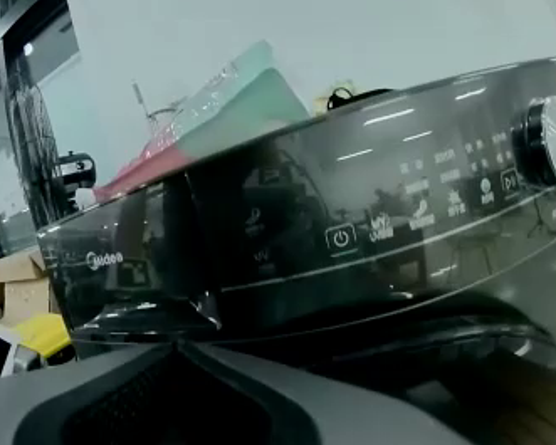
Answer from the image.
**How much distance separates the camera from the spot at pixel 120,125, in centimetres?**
85.2 cm, roughly.

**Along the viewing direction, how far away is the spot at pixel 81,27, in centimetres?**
It's 74.7 cm away.

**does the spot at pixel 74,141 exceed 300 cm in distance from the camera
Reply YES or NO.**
NO

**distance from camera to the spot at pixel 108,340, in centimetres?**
Roughly 19.9 cm from the viewpoint.

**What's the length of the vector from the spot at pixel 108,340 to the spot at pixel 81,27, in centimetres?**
Close to 135.3 cm.

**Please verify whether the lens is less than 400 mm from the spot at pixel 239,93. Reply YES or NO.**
YES

